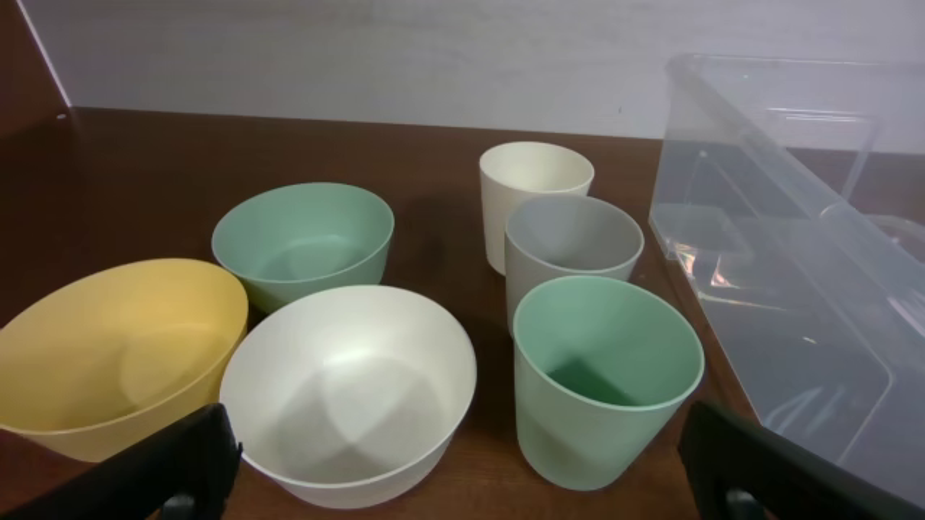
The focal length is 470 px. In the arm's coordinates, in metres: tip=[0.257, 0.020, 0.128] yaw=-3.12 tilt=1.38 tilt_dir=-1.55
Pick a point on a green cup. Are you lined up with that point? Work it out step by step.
Green cup: at (609, 358)
Spot straight below the gripper: below the picture
Offset right in the picture ~ 0.079 m
Offset up in the picture ~ 0.110 m
Picture right, in the arm's axes = (cos(yaw), sin(yaw)) = (cos(-3.12), sin(-3.12)) = (-1.000, -0.022)
Picture up, in the arm's axes = (-sin(yaw), cos(yaw)) = (0.022, -1.000)
Move = offset right * picture right + offset up * picture up = 0.079 * (-1.000, -0.022) + 0.110 * (0.022, -1.000) = (-0.077, -0.112) m
New position = tip + move = (0.257, 0.020) + (-0.077, -0.112) = (0.180, -0.092) m
Distance to move = sqrt((-0.077)**2 + (-0.112)**2) = 0.136 m
Lined up (within 0.02 m)? 0.136 >= 0.02, so no
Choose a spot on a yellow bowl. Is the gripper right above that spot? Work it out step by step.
Yellow bowl: at (117, 348)
Spot straight below the gripper: below the picture
Offset right in the picture ~ -0.203 m
Offset up in the picture ~ 0.132 m
Picture right, in the arm's axes = (cos(yaw), sin(yaw)) = (cos(-3.12), sin(-3.12)) = (-1.000, -0.022)
Picture up, in the arm's axes = (-sin(yaw), cos(yaw)) = (0.022, -1.000)
Move = offset right * picture right + offset up * picture up = -0.203 * (-1.000, -0.022) + 0.132 * (0.022, -1.000) = (0.206, -0.128) m
New position = tip + move = (0.257, 0.020) + (0.206, -0.128) = (0.463, -0.108) m
Distance to move = sqrt(0.206**2 + (-0.128)**2) = 0.243 m
Lined up (within 0.02 m)? 0.243 >= 0.02, so no
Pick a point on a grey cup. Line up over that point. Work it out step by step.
Grey cup: at (573, 236)
Spot straight below the gripper: below the picture
Offset right in the picture ~ 0.071 m
Offset up in the picture ~ 0.196 m
Picture right, in the arm's axes = (cos(yaw), sin(yaw)) = (cos(-3.12), sin(-3.12)) = (-1.000, -0.022)
Picture up, in the arm's axes = (-sin(yaw), cos(yaw)) = (0.022, -1.000)
Move = offset right * picture right + offset up * picture up = 0.071 * (-1.000, -0.022) + 0.196 * (0.022, -1.000) = (-0.067, -0.198) m
New position = tip + move = (0.257, 0.020) + (-0.067, -0.198) = (0.190, -0.178) m
Distance to move = sqrt((-0.067)**2 + (-0.198)**2) = 0.209 m
Lined up before moving (within 0.02 m)? 0.209 >= 0.02, so no
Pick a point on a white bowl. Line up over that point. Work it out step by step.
White bowl: at (349, 383)
Spot straight below the gripper: below the picture
Offset right in the picture ~ -0.062 m
Offset up in the picture ~ 0.115 m
Picture right, in the arm's axes = (cos(yaw), sin(yaw)) = (cos(-3.12), sin(-3.12)) = (-1.000, -0.022)
Picture up, in the arm's axes = (-sin(yaw), cos(yaw)) = (0.022, -1.000)
Move = offset right * picture right + offset up * picture up = -0.062 * (-1.000, -0.022) + 0.115 * (0.022, -1.000) = (0.065, -0.114) m
New position = tip + move = (0.257, 0.020) + (0.065, -0.114) = (0.322, -0.094) m
Distance to move = sqrt(0.065**2 + (-0.114)**2) = 0.131 m
Lined up before moving (within 0.02 m)? 0.131 >= 0.02, so no
